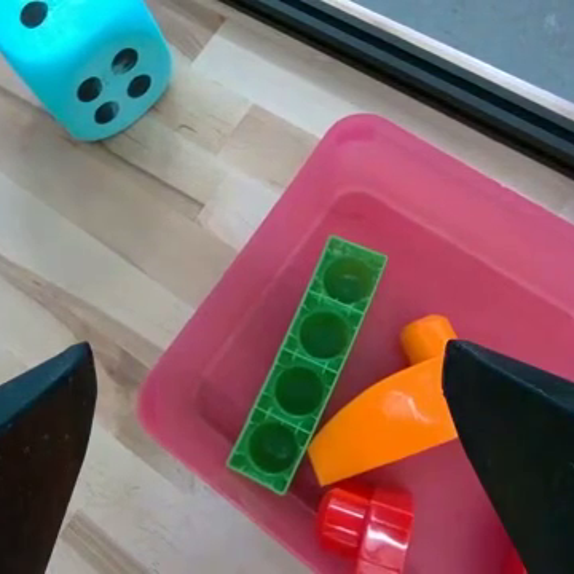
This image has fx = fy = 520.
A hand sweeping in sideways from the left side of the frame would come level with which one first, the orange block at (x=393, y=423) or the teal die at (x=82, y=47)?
the teal die
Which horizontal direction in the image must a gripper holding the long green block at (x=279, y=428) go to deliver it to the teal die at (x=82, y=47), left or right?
left
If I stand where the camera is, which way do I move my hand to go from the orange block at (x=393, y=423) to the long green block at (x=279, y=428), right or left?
left
